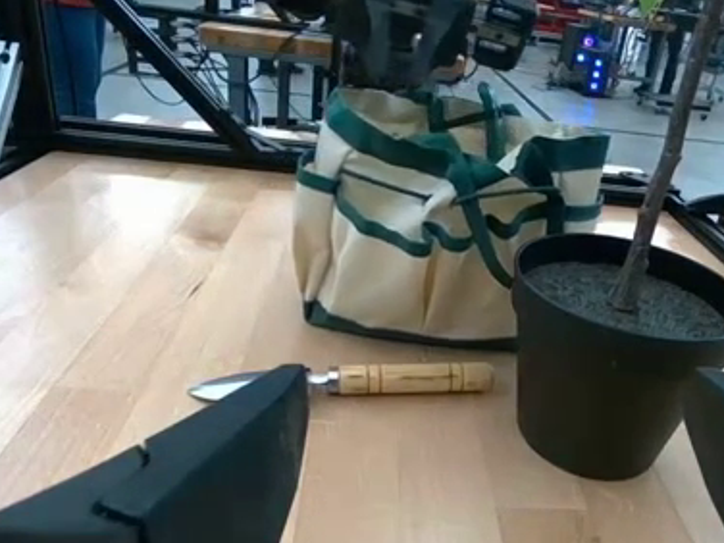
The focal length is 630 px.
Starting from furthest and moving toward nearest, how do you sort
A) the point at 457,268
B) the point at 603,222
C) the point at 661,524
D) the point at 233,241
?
the point at 603,222 → the point at 233,241 → the point at 457,268 → the point at 661,524

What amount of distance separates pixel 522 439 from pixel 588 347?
0.281 ft

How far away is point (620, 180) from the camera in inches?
29.75

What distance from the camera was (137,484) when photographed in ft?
0.220

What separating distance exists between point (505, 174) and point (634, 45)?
5.204 m

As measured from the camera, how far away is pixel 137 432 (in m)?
0.324

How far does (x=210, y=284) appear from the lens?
18.46 inches

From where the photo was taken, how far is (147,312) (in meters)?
0.428

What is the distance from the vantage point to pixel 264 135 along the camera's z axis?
2.478ft

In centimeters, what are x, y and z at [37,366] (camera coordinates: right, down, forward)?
(-17.7, 5.3, 37.0)

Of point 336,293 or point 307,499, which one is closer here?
point 307,499

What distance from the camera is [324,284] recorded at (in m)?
0.402

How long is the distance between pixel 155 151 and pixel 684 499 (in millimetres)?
620

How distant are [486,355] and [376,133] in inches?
6.22

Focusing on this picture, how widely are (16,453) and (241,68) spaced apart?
5.858 feet

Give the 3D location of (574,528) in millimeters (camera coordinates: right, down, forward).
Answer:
(99, 120, 276)

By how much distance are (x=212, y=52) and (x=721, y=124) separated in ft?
12.699

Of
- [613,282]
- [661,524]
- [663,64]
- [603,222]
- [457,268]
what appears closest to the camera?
[661,524]

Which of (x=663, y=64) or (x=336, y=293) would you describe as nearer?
(x=336, y=293)

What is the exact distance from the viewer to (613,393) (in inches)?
10.83

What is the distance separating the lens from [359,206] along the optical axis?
0.371m

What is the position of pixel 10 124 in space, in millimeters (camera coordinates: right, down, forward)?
(-351, -148, 686)

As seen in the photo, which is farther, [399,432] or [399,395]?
[399,395]
